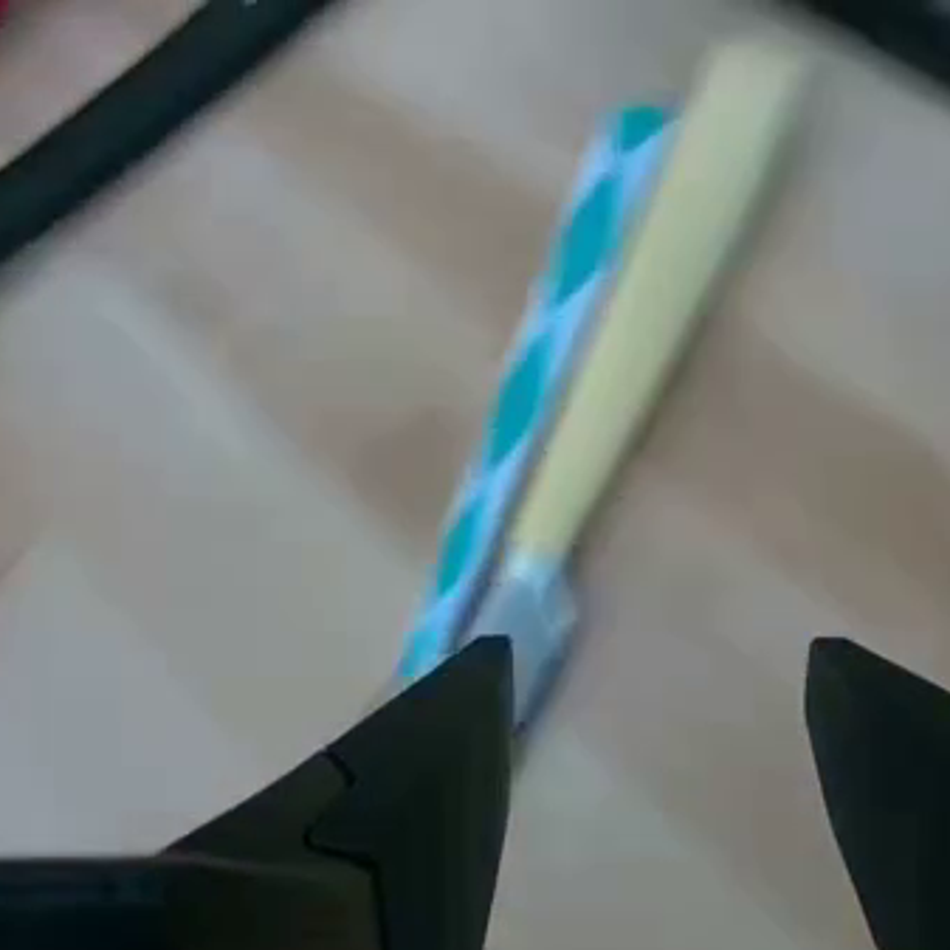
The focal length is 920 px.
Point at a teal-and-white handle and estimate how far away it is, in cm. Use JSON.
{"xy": [618, 167], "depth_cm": 17.9}
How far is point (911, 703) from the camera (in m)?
0.09
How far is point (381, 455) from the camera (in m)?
0.18
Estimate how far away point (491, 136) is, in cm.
20.0
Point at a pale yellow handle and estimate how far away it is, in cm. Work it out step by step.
Position in the image: (745, 102)
Opposite edges: (616, 286), (694, 319)
Size in pixels = √((694 − 616)² + (319 − 286)²) = 85 px
True size ≈ 1.6 cm
Distance from the camera = focal length × true size / size in pixels = 920 × 1.6 / 85 = 17.3 cm
